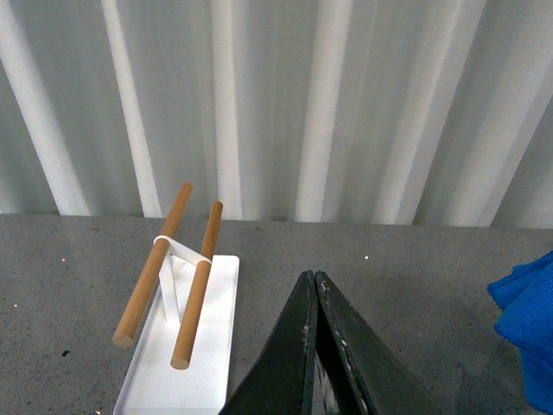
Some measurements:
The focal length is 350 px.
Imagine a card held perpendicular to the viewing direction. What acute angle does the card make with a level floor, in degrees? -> 60
